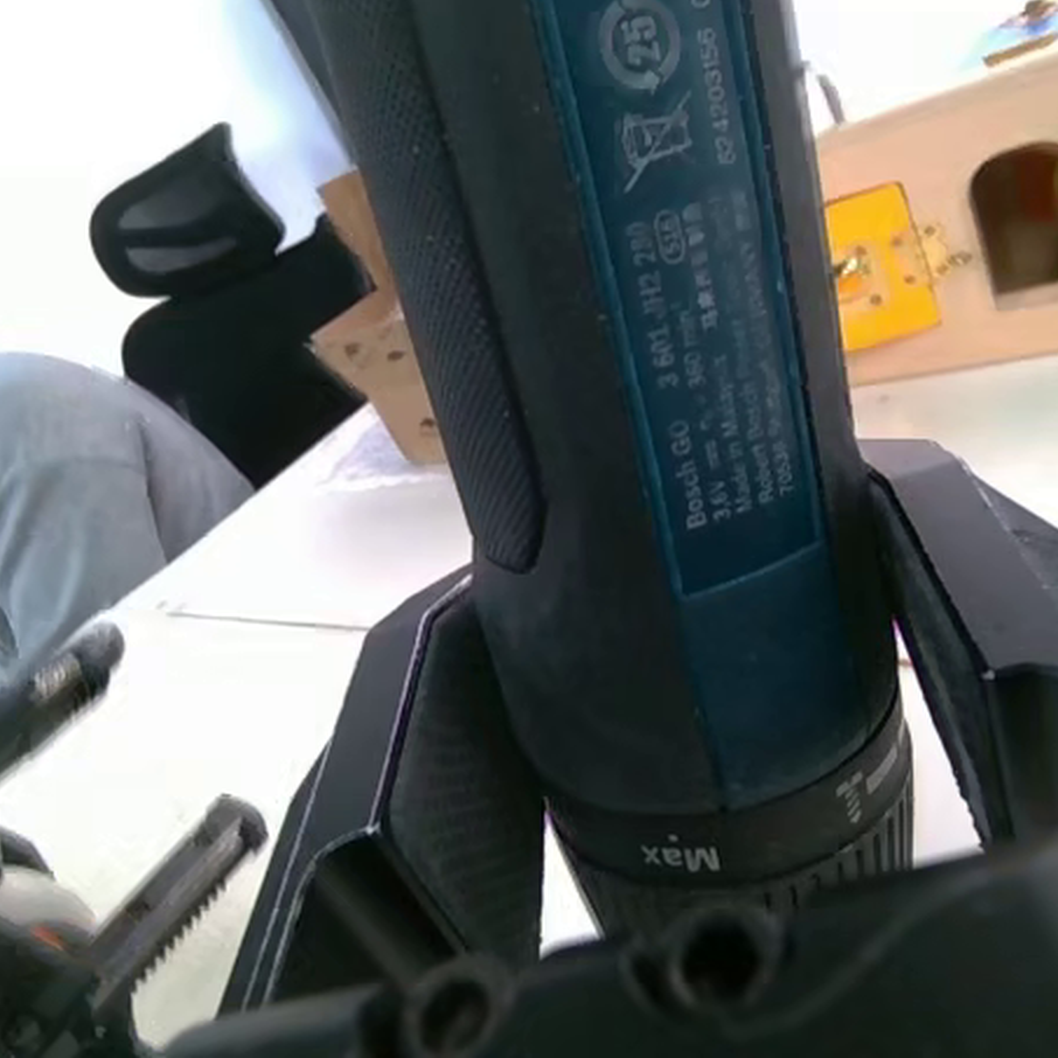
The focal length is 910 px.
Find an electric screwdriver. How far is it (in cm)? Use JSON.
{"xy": [575, 113], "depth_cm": 5.7}
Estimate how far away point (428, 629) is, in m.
0.078
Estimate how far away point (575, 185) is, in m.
0.058
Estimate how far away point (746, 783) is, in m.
0.073
